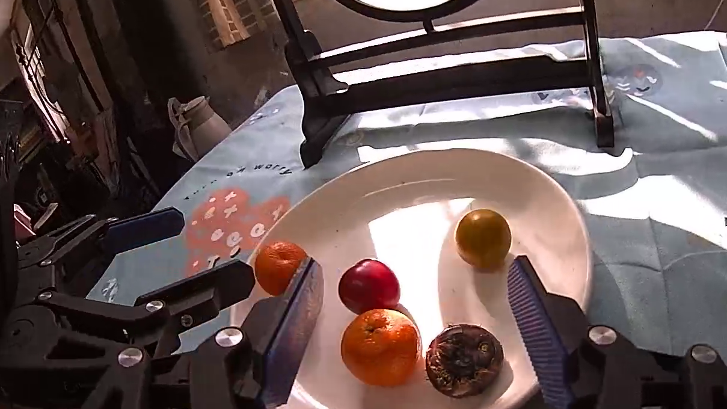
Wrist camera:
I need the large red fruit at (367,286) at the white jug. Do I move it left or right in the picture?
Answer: left
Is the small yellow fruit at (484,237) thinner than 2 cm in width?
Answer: no
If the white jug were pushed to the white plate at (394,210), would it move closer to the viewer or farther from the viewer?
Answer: closer
